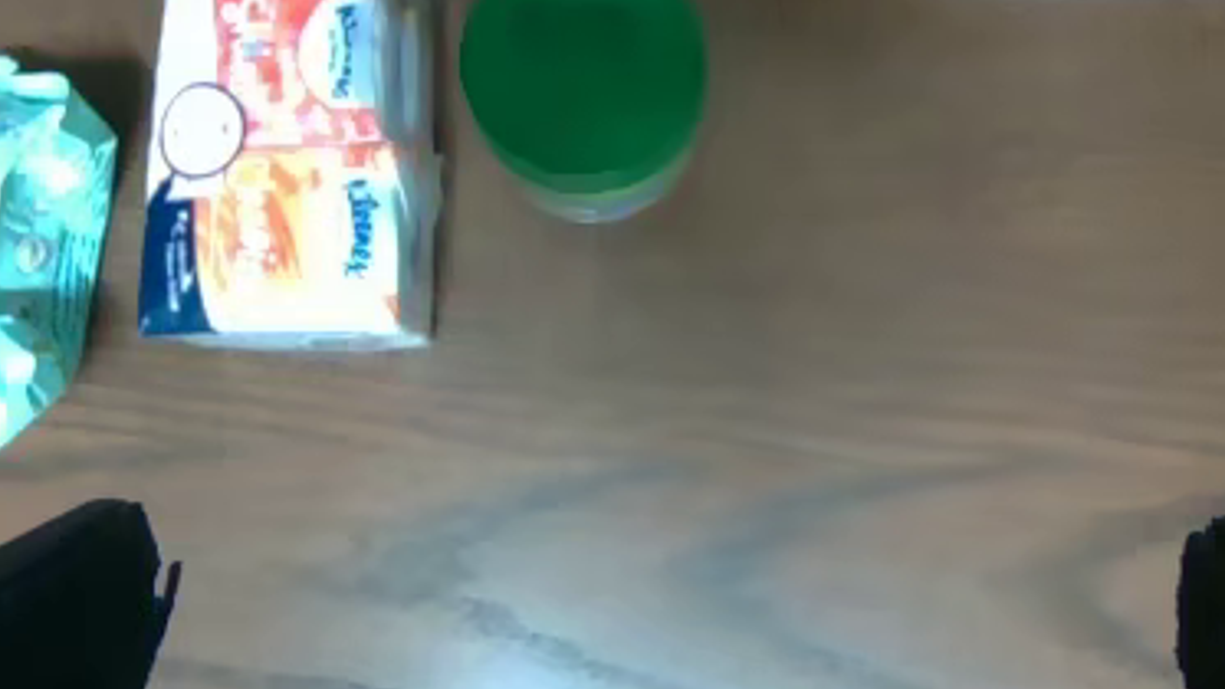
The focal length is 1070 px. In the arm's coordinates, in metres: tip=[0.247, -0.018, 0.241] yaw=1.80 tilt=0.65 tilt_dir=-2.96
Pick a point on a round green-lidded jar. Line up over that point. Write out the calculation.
Round green-lidded jar: pixel (586, 44)
Spot straight below the gripper: (635, 446)
Offset right in the image ≈ -0.015 m
Offset up in the image ≈ 0.106 m
Image right, in the arm's axes = (cos(yaw), sin(yaw)) = (cos(1.80), sin(1.80)) = (-0.227, 0.974)
Image up, in the arm's axes = (-sin(yaw), cos(yaw)) = (-0.974, -0.227)
Move = offset right · image right + offset up · image up = -0.015 · (-0.227, 0.974) + 0.106 · (-0.974, -0.227) = (-0.100, -0.039) m
Target = tip + move = (0.247, -0.018) + (-0.100, -0.039) = (0.147, -0.057) m
Distance to move = √((-0.100)² + (-0.039)²) = 0.107 m
Already lined up (within 0.02 m)? 0.107 ≥ 0.02, so no
